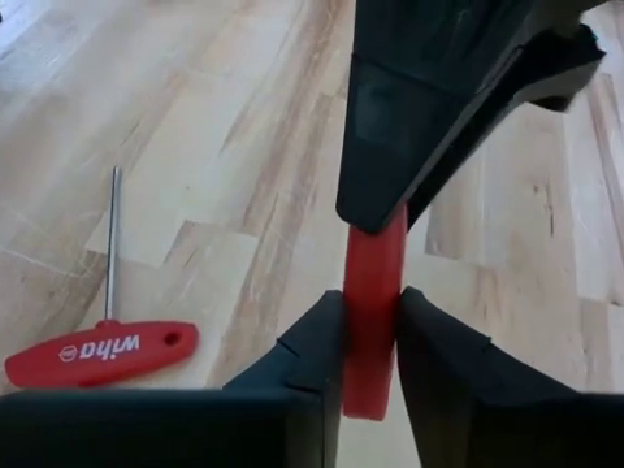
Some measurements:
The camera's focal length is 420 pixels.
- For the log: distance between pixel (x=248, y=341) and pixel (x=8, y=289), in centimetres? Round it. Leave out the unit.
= 12
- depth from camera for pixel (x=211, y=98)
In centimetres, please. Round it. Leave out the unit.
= 29
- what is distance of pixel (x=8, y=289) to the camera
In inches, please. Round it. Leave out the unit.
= 8
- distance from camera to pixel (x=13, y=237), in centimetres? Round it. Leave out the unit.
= 23
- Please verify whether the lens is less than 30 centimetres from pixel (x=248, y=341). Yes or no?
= Yes.
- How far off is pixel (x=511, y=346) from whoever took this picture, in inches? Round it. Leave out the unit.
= 8
